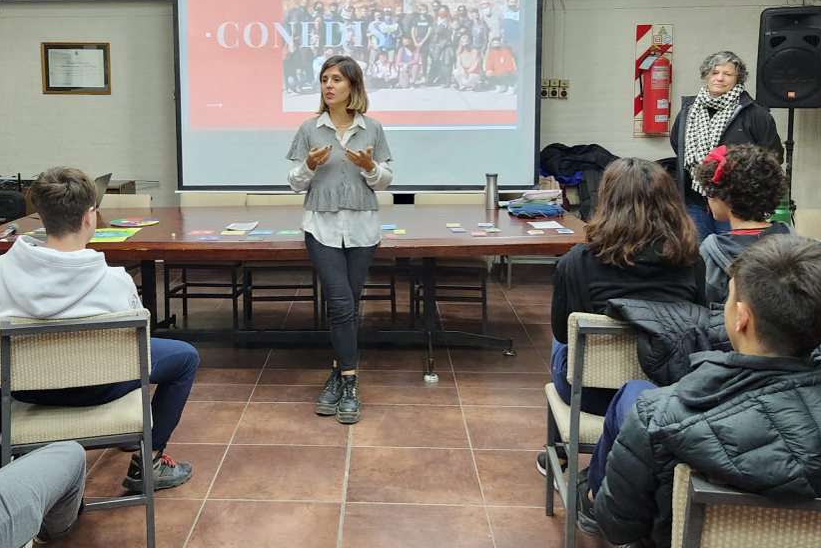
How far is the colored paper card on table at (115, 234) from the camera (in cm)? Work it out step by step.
Edges: (93, 233), (137, 232)
Physical size ≈ 20.8 cm
Size in pixels = √((137 - 93)² + (233 - 232)²) = 44 px
Focal length ≈ 780 px
Distance = focal length · physical size / size in pixels = 780 · 20.8 / 44 = 368.7 cm
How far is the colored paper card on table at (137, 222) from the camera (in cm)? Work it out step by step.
Edges: (109, 222), (158, 222)
Physical size ≈ 25.7 cm
Size in pixels = 158 - 109 = 49 px
Distance = focal length · physical size / size in pixels = 780 · 25.7 / 49 = 409.1 cm
